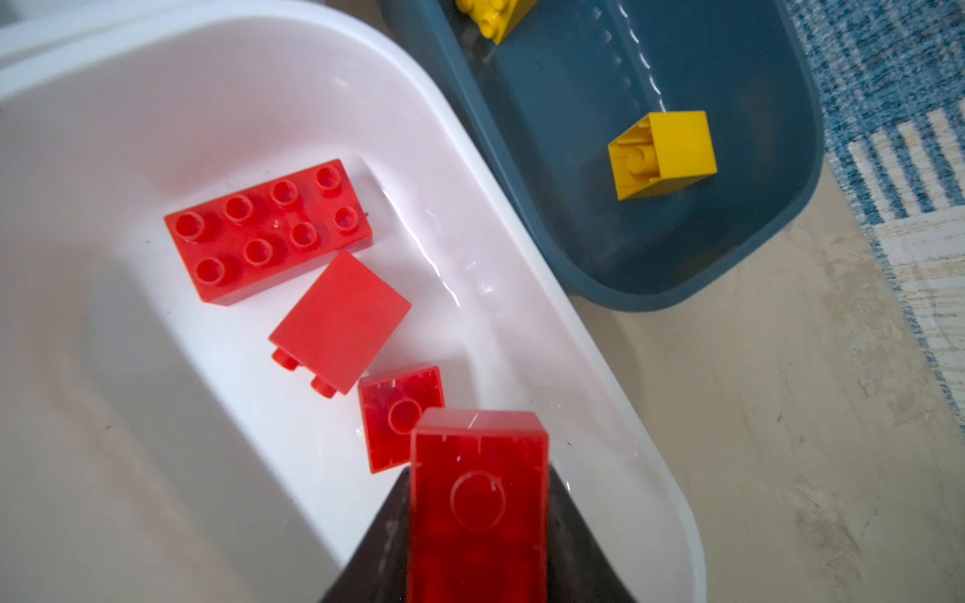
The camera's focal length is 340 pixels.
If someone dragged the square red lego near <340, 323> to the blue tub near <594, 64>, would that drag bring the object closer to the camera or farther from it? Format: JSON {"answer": "farther"}
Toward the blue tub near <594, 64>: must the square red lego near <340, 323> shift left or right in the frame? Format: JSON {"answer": "right"}
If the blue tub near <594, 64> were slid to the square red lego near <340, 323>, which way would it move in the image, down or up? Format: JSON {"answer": "down"}
